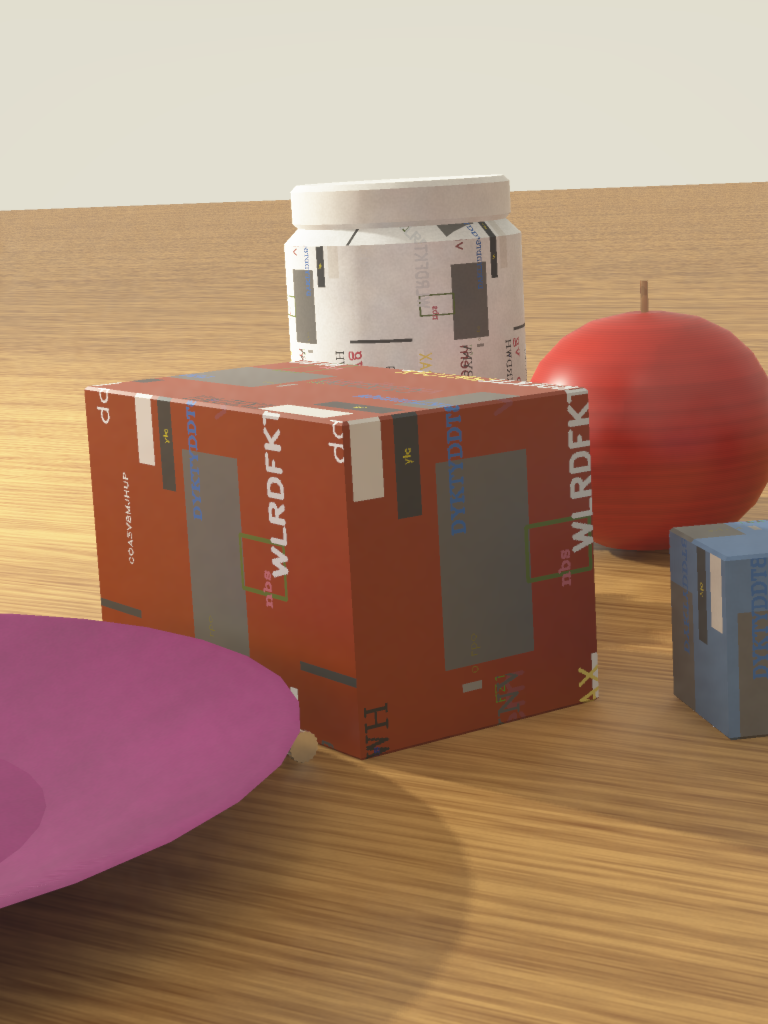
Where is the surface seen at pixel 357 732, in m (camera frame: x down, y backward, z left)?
(0.049, -0.452, 0.006)

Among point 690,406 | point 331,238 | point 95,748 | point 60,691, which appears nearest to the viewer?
point 95,748

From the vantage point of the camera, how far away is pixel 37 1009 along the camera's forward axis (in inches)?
12.95

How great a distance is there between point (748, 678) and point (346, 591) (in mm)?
91

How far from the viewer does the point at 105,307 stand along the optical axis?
1.923m

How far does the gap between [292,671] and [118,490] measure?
3.42 inches

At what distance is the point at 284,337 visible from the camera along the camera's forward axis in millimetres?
1508

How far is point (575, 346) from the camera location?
64.5 cm

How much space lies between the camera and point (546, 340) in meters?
1.381

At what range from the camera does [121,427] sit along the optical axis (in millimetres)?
523

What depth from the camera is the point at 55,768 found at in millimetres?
441

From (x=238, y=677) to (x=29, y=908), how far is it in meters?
0.091

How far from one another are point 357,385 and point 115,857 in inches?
7.73

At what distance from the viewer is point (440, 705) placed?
1.521 feet

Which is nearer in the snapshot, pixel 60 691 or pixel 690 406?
pixel 60 691

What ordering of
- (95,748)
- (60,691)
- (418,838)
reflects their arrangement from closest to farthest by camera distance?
(418,838) → (95,748) → (60,691)

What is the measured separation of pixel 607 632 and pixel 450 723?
10.5 cm

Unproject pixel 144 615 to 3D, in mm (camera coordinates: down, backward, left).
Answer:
(27, -528, 62)

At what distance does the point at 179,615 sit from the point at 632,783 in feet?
0.450

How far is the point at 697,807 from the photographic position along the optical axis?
0.410 metres

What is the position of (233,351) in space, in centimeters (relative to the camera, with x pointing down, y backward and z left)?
(-11.2, -142.1, 10.5)

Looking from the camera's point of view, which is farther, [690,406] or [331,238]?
[331,238]
